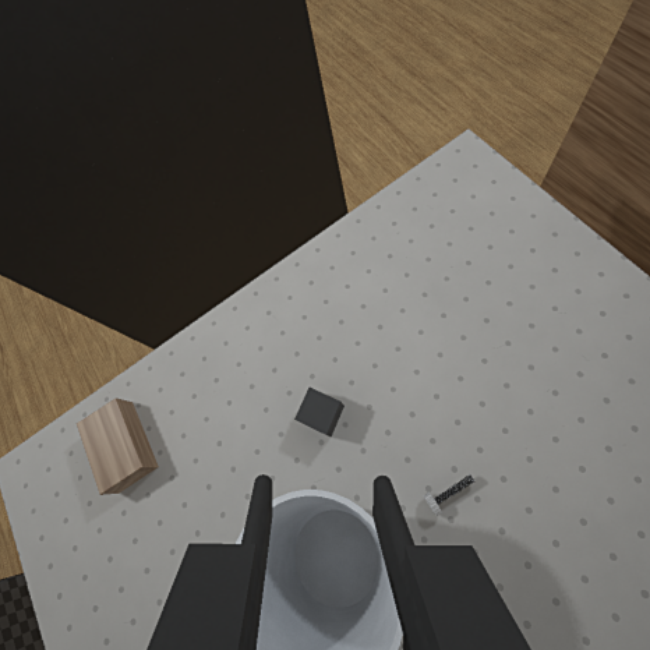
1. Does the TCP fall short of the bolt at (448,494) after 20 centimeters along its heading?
no
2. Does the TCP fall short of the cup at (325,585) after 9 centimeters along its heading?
yes
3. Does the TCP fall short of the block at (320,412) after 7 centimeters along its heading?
yes
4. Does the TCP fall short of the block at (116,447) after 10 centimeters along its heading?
yes
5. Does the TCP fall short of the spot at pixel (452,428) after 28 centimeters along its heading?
no
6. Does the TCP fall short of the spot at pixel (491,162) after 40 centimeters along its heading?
no
